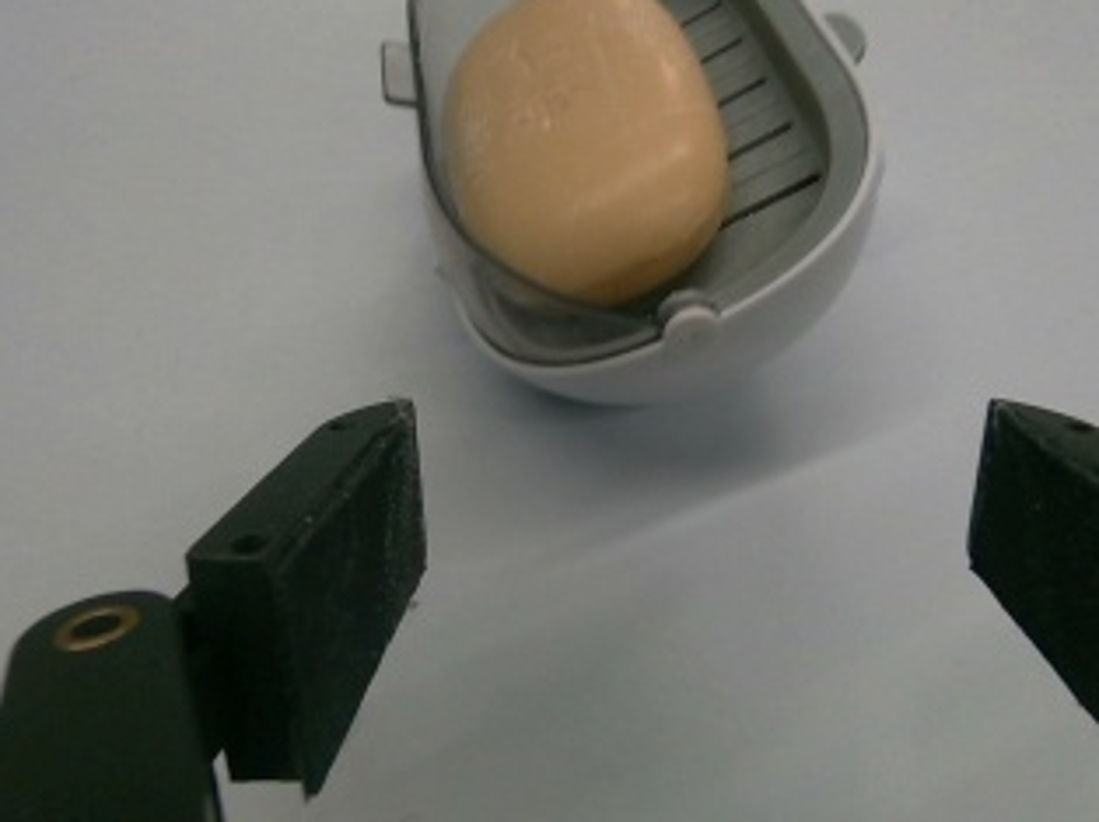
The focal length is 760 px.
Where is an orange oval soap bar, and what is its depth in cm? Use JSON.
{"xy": [586, 166], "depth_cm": 14.3}
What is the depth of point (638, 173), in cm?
14.0
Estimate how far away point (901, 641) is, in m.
0.143
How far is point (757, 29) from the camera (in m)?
0.178
